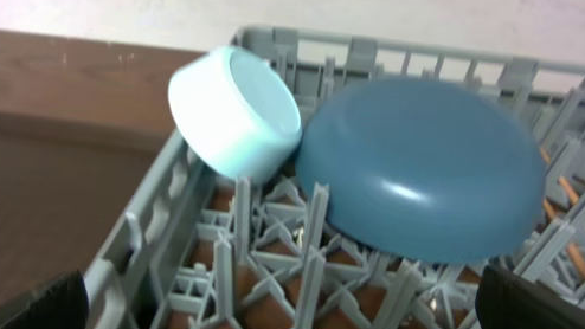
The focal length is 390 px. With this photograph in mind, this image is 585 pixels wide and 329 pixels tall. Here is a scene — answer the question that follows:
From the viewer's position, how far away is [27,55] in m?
0.56

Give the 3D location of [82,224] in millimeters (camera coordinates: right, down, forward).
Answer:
(-181, 52, 325)

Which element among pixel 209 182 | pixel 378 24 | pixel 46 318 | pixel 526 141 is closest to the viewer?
pixel 46 318

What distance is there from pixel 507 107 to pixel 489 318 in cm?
46.7

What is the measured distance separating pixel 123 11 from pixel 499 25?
0.57m

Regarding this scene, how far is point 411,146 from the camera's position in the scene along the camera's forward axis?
0.28 m

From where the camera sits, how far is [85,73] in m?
0.53

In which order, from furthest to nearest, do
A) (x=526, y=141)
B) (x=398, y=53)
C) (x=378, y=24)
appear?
(x=378, y=24)
(x=398, y=53)
(x=526, y=141)

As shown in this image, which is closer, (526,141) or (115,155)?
(526,141)

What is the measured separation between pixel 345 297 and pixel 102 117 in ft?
1.17

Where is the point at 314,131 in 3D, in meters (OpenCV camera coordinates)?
(0.017, -0.026, 0.305)

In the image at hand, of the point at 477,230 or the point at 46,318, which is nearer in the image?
the point at 46,318

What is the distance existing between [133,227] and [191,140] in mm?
81

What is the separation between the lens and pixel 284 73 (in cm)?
48.4

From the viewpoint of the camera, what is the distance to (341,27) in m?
0.58

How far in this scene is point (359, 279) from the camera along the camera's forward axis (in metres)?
0.29

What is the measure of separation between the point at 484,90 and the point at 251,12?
1.135 ft

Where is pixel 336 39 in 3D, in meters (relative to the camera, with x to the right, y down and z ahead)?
(0.052, -0.148, 0.455)

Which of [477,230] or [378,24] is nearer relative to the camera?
[477,230]

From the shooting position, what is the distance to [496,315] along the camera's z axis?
0.272ft

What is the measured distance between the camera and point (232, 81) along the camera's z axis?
0.913ft

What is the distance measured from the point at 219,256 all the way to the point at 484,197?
0.17m

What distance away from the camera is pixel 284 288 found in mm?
296
